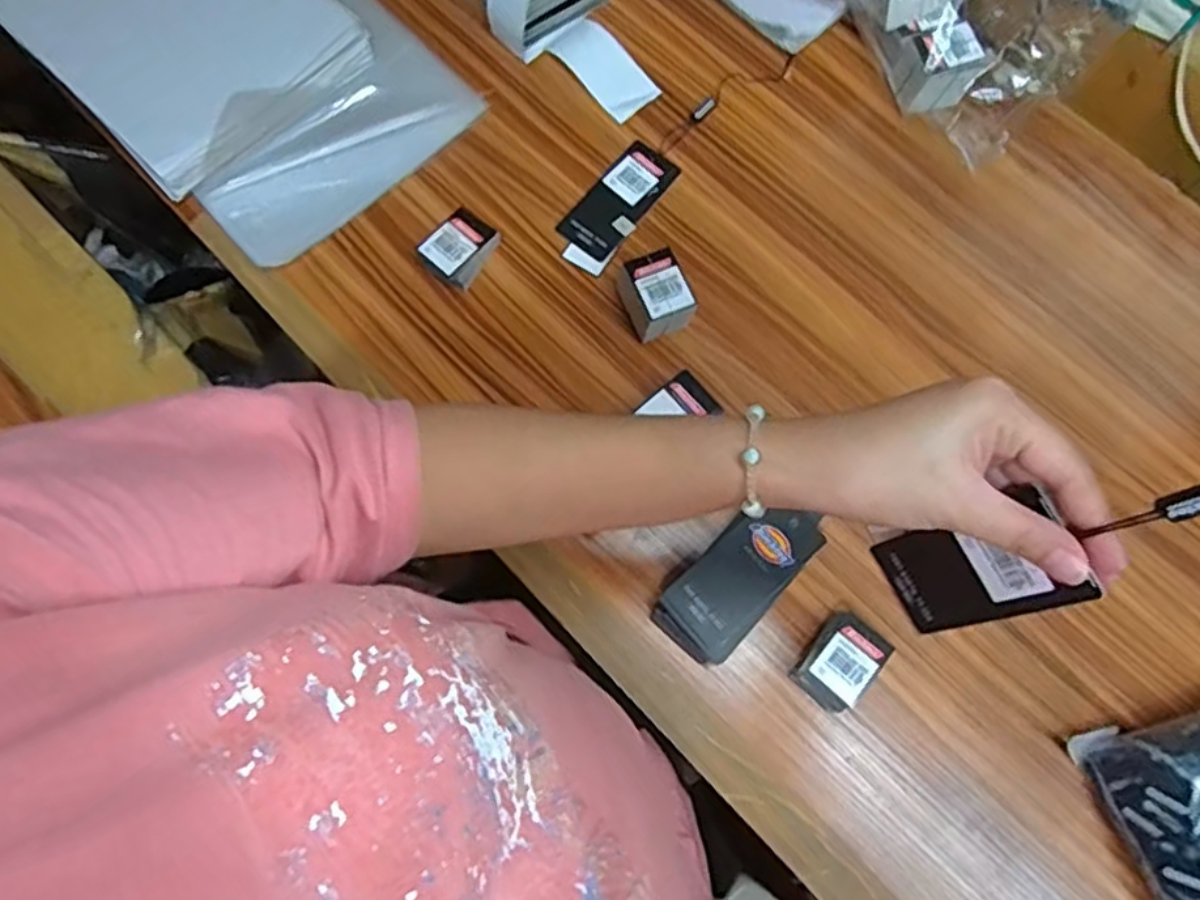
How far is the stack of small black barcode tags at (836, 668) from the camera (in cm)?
52.9
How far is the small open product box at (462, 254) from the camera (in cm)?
61.3
